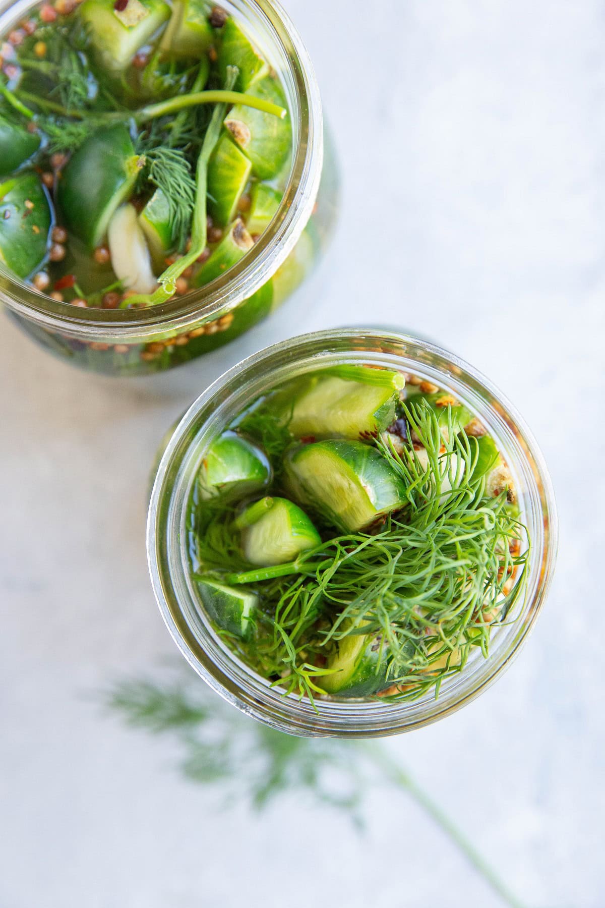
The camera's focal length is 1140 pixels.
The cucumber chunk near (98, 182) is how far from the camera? 23.6 cm.
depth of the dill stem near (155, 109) 24.1 cm.
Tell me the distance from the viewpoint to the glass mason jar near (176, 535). 23.9 cm.
